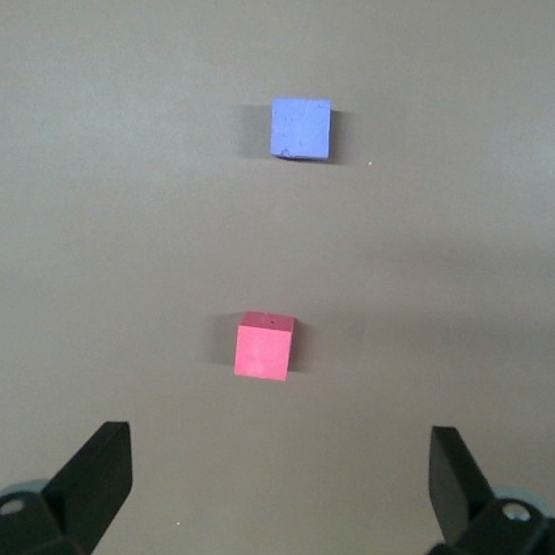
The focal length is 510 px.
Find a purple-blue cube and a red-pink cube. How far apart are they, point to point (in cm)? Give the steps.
Purple-blue cube: pixel (299, 119), depth ≈ 53.3 cm
Red-pink cube: pixel (263, 339), depth ≈ 57.4 cm
Difference in the image plane ≈ 24.1 cm
Depth difference = 57.4 - 53.3 = 4.1 cm
Total distance = √(difference in the image plane² + depth difference²) = √(24.1² + 4.1²) = 24.4 cm
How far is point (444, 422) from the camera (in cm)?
64.9
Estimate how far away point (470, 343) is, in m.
0.63
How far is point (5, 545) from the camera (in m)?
0.09
